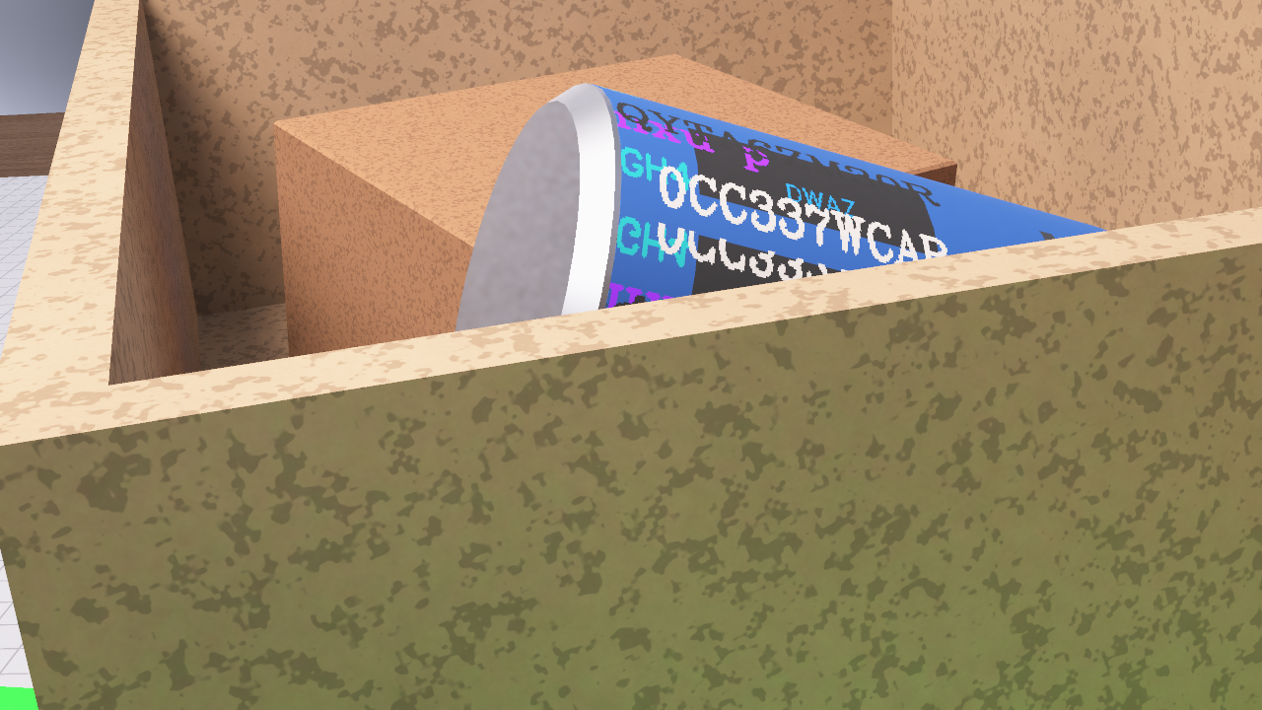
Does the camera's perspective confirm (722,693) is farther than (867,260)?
No

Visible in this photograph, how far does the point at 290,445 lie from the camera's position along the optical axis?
0.188m

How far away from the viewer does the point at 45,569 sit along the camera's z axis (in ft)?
0.607

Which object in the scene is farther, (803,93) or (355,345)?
(803,93)

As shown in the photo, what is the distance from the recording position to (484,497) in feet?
0.647

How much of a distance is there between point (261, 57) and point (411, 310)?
0.229 meters

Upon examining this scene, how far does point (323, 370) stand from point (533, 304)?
0.057 metres

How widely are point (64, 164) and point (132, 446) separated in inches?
5.45

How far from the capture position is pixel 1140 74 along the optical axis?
450mm

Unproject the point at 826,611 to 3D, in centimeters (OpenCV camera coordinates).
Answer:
(2.7, 3.5, 21.7)

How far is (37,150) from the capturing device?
4.442 metres

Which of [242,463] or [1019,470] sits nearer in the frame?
[242,463]

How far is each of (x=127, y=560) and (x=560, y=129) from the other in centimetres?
10.1

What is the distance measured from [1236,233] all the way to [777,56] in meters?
0.391

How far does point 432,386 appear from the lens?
0.190 m

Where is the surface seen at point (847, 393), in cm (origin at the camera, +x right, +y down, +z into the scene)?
(2.8, 0.5, 20.6)

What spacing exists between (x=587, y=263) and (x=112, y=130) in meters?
0.144

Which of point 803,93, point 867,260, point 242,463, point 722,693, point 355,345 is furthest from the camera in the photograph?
point 803,93

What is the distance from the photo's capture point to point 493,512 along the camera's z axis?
198 mm

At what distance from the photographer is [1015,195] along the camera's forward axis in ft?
1.749

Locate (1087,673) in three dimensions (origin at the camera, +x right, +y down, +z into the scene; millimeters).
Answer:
(67, 47, 234)

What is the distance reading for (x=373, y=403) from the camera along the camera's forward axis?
18.9 centimetres

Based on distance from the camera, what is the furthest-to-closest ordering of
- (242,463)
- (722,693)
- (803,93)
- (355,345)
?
(803,93) > (355,345) > (722,693) > (242,463)
